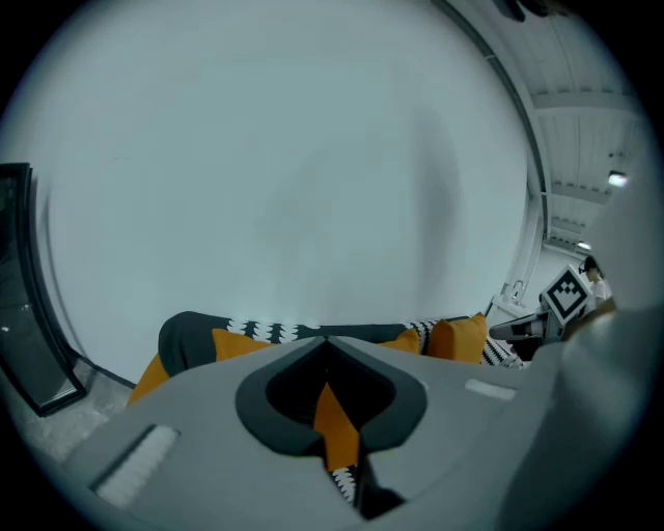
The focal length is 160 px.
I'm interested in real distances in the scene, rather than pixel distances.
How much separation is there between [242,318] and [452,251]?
0.796 m

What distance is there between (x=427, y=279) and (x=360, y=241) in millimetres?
348

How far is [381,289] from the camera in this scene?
1.624ft

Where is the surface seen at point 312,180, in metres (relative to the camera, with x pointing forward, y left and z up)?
(0.342, 0.040, 0.197)

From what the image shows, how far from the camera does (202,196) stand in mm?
278

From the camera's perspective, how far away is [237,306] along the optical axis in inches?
14.65

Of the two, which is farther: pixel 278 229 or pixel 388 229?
pixel 388 229

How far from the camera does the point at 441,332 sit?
19.10 inches

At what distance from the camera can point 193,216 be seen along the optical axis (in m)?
0.283

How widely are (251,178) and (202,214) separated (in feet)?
0.452

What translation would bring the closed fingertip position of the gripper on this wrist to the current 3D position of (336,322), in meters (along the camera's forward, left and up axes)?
(0.368, -0.013, -0.129)

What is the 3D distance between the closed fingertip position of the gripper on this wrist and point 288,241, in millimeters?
301

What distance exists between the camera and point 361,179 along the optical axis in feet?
1.220

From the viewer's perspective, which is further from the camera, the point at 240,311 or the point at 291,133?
the point at 240,311

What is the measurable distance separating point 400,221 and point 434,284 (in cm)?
33.1

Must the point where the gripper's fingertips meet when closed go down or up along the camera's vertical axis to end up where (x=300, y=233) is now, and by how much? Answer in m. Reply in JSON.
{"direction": "up", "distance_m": 0.128}

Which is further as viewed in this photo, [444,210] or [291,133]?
[444,210]

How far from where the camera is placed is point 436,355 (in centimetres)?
47.5

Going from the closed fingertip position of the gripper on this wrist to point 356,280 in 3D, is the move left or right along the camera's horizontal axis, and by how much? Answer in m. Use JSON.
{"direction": "right", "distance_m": 0.070}

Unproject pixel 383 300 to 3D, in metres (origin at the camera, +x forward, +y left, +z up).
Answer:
(0.511, -0.182, -0.122)

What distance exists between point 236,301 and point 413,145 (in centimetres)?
67.8

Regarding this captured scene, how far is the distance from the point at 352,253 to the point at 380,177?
0.223 metres

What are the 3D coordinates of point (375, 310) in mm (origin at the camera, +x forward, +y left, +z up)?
(512, -154, -158)

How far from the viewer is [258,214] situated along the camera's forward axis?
0.330 meters

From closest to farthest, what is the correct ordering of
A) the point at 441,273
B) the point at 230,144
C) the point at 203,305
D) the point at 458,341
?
the point at 230,144
the point at 203,305
the point at 458,341
the point at 441,273

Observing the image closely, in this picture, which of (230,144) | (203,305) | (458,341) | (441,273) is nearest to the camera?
(230,144)

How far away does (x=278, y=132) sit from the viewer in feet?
0.930
